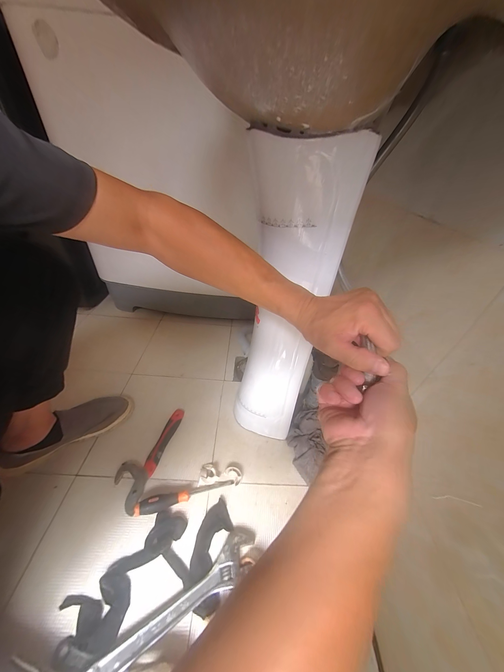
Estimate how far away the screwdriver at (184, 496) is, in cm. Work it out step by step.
Opposite edges: (132, 512), (232, 479)
Real span parallel to the image plane: about 22.7 cm
Span in pixels = sqrt((232 - 132)^2 + (512 - 479)^2) = 105 px
Focal length: about 230 px
Distance from the camera = focal length * real span / span in pixels = 230 * 22.7 / 105 = 49.7 cm
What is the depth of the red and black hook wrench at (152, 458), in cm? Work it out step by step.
Opposite edges: (177, 409), (128, 515)
Real span parallel to the image plane: about 28.9 cm
Span in pixels = sqrt((177 - 128)^2 + (515 - 409)^2) = 117 px
Distance from the camera = focal length * real span / span in pixels = 230 * 28.9 / 117 = 56.8 cm
